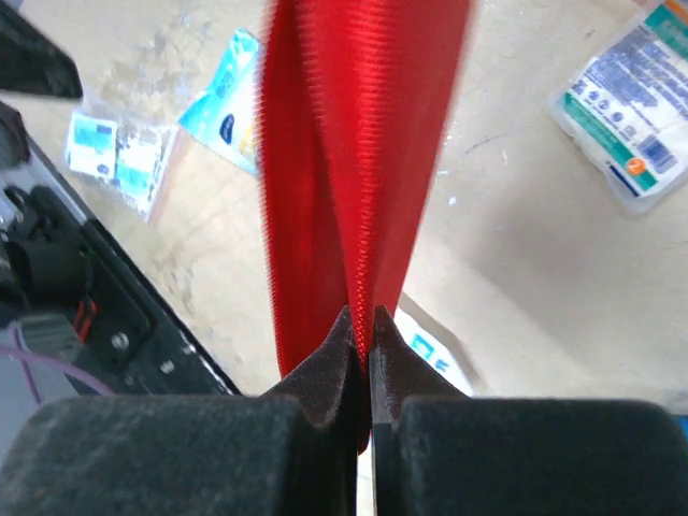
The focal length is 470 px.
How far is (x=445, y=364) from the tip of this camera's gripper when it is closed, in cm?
17.7

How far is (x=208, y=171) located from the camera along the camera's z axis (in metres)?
0.407

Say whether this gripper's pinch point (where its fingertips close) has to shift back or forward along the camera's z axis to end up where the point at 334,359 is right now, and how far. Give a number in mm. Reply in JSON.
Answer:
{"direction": "back", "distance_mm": 52}

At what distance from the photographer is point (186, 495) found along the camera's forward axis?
3.1 centimetres

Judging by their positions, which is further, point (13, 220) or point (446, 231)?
point (13, 220)

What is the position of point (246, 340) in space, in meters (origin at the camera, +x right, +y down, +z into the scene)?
(-0.080, 0.068, 0.390)

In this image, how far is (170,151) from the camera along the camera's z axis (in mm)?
419

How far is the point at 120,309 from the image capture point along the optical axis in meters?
0.432

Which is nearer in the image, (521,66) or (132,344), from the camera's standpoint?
(521,66)

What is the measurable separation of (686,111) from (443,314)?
0.631 feet

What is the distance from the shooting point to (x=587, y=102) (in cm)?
28.0

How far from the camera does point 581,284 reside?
0.957 feet

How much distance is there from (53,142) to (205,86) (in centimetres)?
19.1

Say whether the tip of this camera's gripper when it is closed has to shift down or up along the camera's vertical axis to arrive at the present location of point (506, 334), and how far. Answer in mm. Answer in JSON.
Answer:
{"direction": "down", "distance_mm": 34}

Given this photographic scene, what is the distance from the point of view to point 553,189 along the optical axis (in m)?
0.299

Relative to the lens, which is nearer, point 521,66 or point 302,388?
point 302,388

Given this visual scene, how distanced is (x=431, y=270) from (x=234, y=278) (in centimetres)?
16.7

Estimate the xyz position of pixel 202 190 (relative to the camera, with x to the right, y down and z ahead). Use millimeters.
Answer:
(-121, -58, 409)

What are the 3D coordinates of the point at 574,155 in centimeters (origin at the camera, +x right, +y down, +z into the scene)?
(14.9, -6.7, 29.4)

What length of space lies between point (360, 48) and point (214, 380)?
36.0 centimetres

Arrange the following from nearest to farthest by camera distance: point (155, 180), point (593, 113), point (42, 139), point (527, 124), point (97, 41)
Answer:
point (593, 113)
point (527, 124)
point (155, 180)
point (97, 41)
point (42, 139)

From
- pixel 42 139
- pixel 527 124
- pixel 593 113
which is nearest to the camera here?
pixel 593 113

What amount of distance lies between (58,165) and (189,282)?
0.654ft

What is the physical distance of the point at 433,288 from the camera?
32.9 centimetres

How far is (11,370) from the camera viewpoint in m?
0.495

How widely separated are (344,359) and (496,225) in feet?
0.798

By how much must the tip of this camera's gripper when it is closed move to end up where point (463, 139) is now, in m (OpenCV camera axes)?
(0.077, -0.100, 0.173)
